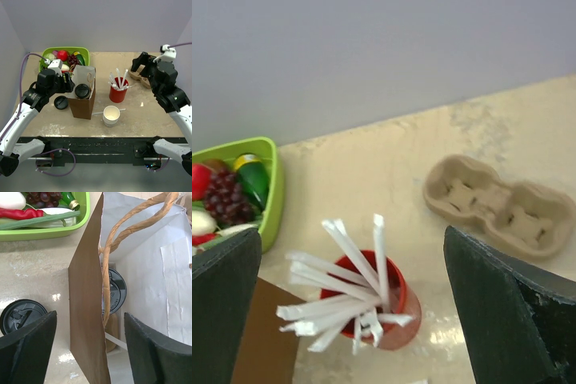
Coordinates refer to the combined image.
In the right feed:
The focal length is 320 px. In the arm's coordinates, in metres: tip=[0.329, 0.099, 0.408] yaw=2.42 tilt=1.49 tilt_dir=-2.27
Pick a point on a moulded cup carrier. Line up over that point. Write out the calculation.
Moulded cup carrier: pixel (500, 204)
Spot straight below the gripper: (446, 354)
Error right in the picture ≈ 0.117 m
Error up in the picture ≈ 0.185 m
Picture right, in the arm's axes = (cos(yaw), sin(yaw)) = (cos(2.42), sin(2.42)) = (-0.751, 0.661)
Picture up, in the arm's axes = (-sin(yaw), cos(yaw)) = (-0.661, -0.751)
Move = error right * picture right + error up * picture up = 0.117 * (-0.751, 0.661) + 0.185 * (-0.661, -0.751) = (-0.210, -0.062) m
Goal = tip + move = (0.329, 0.099) + (-0.210, -0.062) = (0.119, 0.037) m
Distance to move = sqrt((-0.210)^2 + (-0.062)^2) = 0.219 m
Lined up before moving (within 0.02 m)? 0.219 >= 0.02, so no
